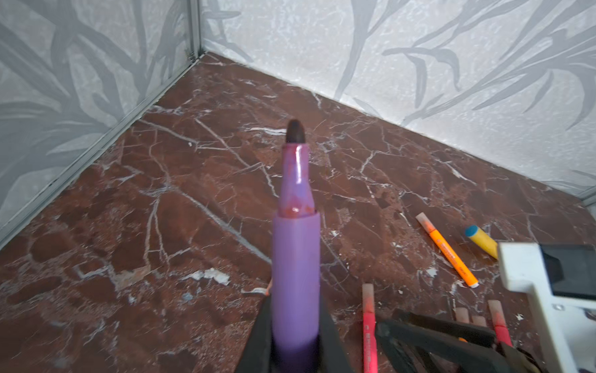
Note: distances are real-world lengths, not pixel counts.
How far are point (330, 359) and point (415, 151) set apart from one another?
583 mm

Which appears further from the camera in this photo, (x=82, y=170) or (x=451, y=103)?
(x=451, y=103)

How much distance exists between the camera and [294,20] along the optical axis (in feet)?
1.68

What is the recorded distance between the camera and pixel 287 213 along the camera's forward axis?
0.214 feet

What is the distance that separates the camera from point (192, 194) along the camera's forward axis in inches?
13.12

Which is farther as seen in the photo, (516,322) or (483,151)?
(483,151)

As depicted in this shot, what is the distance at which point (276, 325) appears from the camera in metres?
0.07

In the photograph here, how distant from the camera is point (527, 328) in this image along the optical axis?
36.9 cm

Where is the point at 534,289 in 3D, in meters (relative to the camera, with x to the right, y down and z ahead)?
(0.155, 0.063, 0.151)

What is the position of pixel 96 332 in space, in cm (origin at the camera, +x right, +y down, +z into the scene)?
(-20.2, 13.6, 22.5)

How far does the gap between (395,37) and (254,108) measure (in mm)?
352

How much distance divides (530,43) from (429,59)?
7.40 inches

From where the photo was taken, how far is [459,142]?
2.125ft

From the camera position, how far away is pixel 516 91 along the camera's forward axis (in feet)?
1.77

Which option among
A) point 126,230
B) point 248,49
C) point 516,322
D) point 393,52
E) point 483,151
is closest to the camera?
point 126,230

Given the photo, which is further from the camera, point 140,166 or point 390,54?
point 390,54

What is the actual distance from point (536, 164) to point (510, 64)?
331mm

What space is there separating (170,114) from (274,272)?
17.03 inches

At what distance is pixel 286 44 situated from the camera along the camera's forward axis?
553 millimetres

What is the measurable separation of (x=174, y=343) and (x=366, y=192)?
1.174 ft

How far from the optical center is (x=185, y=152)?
37.0 cm

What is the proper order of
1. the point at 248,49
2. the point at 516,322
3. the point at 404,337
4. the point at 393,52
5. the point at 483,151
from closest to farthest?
1. the point at 404,337
2. the point at 516,322
3. the point at 393,52
4. the point at 248,49
5. the point at 483,151

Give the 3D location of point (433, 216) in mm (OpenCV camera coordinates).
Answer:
(269, 56, 451)
